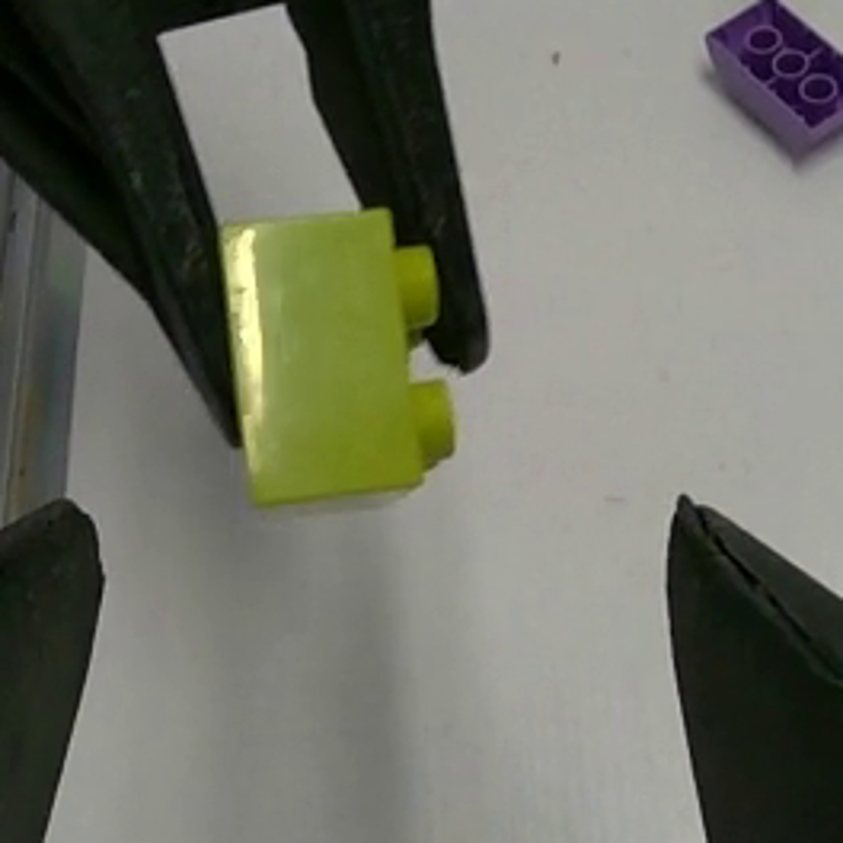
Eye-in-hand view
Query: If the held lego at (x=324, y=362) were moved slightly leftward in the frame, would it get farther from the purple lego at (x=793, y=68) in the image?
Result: yes
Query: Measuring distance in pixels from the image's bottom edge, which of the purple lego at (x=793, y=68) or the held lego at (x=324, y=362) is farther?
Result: the purple lego
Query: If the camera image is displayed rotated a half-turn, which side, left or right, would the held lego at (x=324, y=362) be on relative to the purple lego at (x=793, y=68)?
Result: right
